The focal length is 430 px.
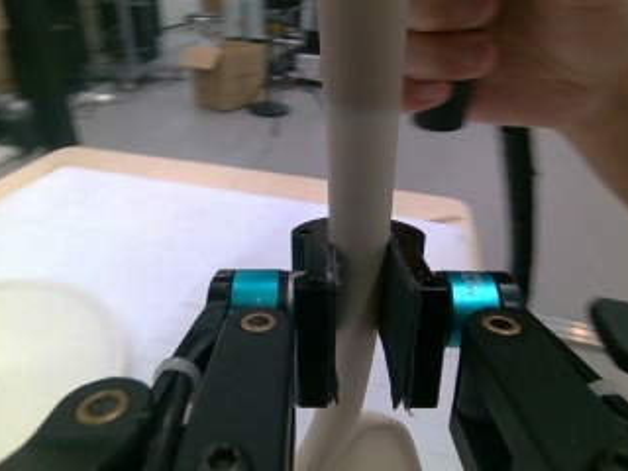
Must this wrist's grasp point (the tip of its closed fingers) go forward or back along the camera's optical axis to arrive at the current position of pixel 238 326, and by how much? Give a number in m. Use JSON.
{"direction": "back", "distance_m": 0.045}

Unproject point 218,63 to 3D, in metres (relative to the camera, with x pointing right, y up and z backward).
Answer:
(-0.578, 1.045, -2.584)

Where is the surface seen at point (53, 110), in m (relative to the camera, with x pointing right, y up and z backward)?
(-0.694, 0.333, -1.127)

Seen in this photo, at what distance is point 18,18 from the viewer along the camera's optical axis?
3.286 feet

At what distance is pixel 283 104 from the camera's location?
295.7cm

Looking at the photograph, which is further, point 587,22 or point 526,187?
point 526,187

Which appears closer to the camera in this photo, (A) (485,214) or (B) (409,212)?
(B) (409,212)

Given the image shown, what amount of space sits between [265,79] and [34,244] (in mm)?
2819

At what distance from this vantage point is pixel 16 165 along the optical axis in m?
1.925

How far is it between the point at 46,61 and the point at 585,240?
179.7 cm

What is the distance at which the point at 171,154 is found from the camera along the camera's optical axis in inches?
85.48

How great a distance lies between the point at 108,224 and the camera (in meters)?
0.433

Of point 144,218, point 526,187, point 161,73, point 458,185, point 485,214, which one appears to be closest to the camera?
point 526,187

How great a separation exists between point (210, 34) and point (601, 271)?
3.319m

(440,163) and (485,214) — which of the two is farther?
(440,163)

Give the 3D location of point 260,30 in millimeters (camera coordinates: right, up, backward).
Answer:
(-435, 1657, -3430)

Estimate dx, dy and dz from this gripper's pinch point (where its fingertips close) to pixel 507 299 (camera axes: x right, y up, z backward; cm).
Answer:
(2.7, -0.4, 3.4)

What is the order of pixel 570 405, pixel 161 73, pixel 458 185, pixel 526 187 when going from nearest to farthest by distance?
1. pixel 570 405
2. pixel 526 187
3. pixel 458 185
4. pixel 161 73

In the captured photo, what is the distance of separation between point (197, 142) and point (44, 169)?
1832 mm

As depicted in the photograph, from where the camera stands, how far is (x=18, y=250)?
0.389 m

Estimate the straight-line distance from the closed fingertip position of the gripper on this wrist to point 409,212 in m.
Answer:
0.425

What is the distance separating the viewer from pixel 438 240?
45.1 centimetres

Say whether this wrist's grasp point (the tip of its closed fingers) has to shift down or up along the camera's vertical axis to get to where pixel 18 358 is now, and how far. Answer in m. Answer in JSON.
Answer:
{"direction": "down", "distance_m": 0.073}

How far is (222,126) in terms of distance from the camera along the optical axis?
256.7 cm

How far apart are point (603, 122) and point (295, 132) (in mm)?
2441

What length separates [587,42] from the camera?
164mm

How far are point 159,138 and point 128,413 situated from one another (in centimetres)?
249.9
